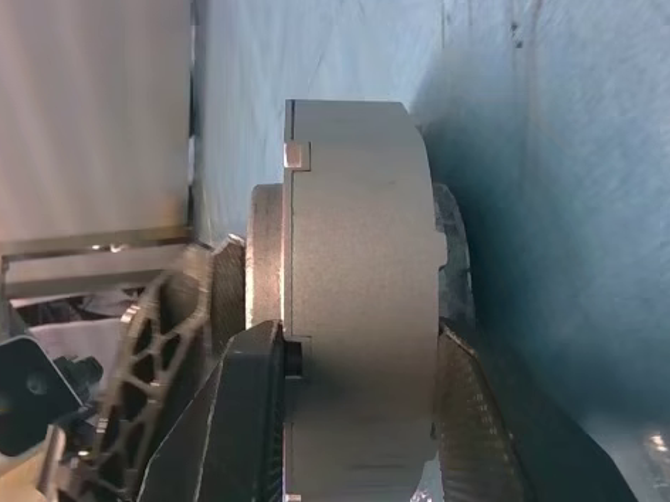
**Point (592, 155): less than 40 millimeters from camera?**
no

**Which of point (410, 4) or the motor housing located at (357, 307) is the shorter distance from the camera? Use a full sentence.**
Between the motor housing located at (357, 307) and point (410, 4), the nearer to the camera turns out to be the motor housing located at (357, 307).

**Estimate the distance between the camera and point (317, 134). Use a full sentence.**
From where the picture was taken, point (317, 134) is about 105 millimeters away.

**Depth estimate for point (324, 251), please. Use a full sentence.**
The distance from the camera to point (324, 251) is 90 millimeters.

**Checking: how far is point (229, 416) from my camera right now? Use a full sentence.**
Point (229, 416) is at a depth of 68 millimeters.

**More than 200 millimeters between the camera and point (331, 348)?**
no

**How long would a straight line from point (317, 134) to the motor housing located at (357, 307) be? Use a full sentence.**
From point (317, 134) to the motor housing located at (357, 307) it is 35 millimeters.

**Straight-line distance, point (592, 155) to point (410, 4)? Use a full sentence.**
From point (592, 155) to point (410, 4) it is 74 millimeters.

